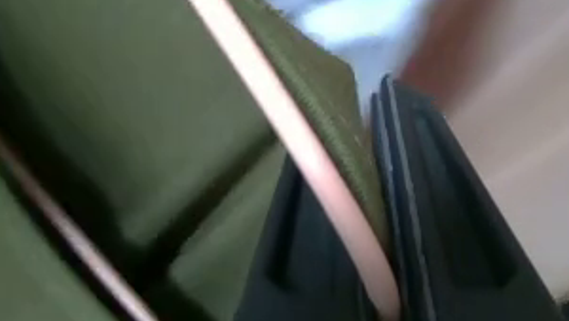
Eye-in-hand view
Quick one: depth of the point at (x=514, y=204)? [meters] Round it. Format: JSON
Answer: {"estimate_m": 0.74}
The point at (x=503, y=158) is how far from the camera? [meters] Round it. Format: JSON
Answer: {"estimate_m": 0.72}
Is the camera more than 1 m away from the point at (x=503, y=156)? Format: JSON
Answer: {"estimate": false}
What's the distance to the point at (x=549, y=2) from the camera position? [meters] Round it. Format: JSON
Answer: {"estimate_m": 0.58}
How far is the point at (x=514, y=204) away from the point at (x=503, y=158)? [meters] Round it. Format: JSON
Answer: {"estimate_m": 0.07}
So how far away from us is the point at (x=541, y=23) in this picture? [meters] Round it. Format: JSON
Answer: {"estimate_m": 0.60}
